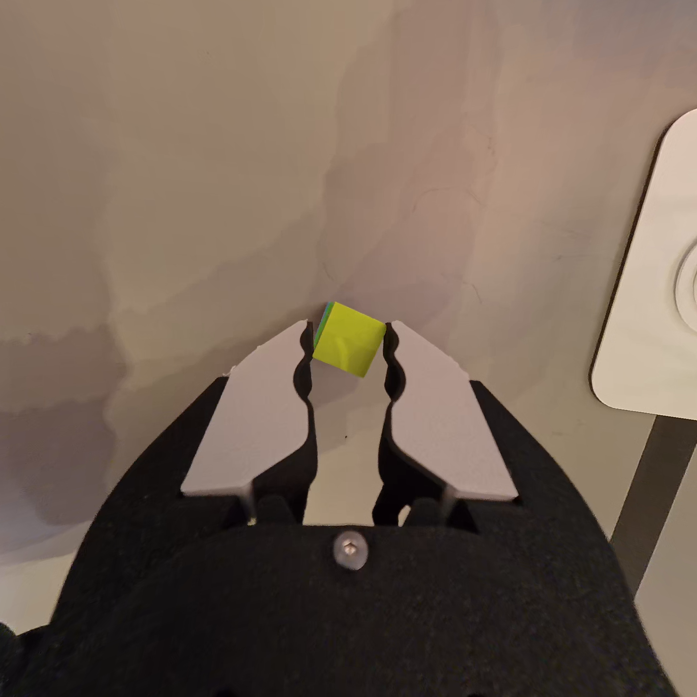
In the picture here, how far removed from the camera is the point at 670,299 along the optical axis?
23.1 cm

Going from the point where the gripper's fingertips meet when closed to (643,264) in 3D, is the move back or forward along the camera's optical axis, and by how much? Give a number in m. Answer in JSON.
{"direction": "forward", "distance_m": 0.083}

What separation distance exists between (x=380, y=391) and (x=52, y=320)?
244 mm

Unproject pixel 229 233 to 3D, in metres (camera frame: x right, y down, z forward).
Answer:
(-0.084, -0.082, 0.207)

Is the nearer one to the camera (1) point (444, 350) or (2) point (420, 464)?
(2) point (420, 464)

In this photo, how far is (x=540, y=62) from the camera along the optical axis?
0.662ft

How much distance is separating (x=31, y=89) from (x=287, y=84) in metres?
0.161

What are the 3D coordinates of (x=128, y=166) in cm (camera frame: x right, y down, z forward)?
(-14.8, -12.2, 19.6)

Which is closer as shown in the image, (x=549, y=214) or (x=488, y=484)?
(x=488, y=484)

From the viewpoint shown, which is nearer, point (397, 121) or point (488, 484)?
point (488, 484)

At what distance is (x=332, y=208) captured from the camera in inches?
8.24

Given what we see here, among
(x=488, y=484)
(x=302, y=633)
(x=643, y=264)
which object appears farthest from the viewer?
(x=643, y=264)

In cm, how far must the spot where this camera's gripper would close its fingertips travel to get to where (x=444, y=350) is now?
11.7

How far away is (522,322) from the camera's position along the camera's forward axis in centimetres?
23.2

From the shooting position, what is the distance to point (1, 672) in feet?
0.617

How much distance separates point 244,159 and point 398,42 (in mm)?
128

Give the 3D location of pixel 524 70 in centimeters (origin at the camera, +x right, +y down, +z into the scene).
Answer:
(12.2, -19.2, 20.2)

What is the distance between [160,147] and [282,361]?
0.650 feet

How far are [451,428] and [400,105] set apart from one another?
22.6 cm

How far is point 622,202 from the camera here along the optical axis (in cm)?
22.1

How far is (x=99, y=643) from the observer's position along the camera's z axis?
40 mm

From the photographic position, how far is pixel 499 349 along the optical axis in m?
0.234

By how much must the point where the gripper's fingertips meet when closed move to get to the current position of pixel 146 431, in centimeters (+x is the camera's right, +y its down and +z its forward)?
(-15.7, 7.5, 8.3)

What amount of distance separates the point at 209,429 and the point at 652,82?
0.354m

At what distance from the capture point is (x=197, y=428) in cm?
7.5

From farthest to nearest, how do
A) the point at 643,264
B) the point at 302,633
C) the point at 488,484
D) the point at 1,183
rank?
the point at 643,264, the point at 1,183, the point at 488,484, the point at 302,633

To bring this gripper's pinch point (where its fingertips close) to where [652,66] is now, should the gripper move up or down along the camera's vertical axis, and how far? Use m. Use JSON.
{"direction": "up", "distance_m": 0.188}
